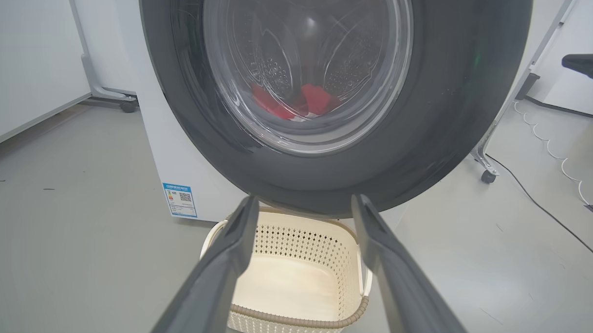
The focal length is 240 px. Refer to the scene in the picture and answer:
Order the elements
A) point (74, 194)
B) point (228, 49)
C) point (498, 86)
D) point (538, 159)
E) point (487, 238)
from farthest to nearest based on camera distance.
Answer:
point (538, 159) > point (487, 238) > point (74, 194) > point (228, 49) > point (498, 86)

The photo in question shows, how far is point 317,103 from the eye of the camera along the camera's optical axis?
1.572 feet

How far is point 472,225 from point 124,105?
1320mm

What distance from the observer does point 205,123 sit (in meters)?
0.396

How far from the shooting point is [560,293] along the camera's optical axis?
0.622 m

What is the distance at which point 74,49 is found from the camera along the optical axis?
80.7 centimetres

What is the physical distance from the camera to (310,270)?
522mm

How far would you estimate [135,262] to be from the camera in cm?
47.2

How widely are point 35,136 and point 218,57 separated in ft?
2.311

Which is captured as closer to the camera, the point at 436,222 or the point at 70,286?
the point at 70,286

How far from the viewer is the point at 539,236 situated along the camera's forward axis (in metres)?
0.787

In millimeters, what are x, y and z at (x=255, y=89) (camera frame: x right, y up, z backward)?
(-78, 147, -461)

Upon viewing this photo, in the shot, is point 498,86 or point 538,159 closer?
point 498,86

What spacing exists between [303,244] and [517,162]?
1323mm

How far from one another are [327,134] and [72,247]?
1.816 feet

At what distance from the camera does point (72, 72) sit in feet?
2.688

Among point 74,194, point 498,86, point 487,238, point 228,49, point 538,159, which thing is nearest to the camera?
point 498,86

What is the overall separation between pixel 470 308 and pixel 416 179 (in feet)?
1.693

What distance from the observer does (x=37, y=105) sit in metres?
0.732

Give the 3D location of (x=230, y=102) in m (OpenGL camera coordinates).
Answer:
(-0.112, 0.108, -0.411)

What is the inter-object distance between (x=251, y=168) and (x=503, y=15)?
0.356 m

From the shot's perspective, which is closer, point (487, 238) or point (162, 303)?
point (162, 303)

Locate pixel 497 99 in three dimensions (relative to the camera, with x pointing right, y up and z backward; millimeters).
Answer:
(196, 66, -225)
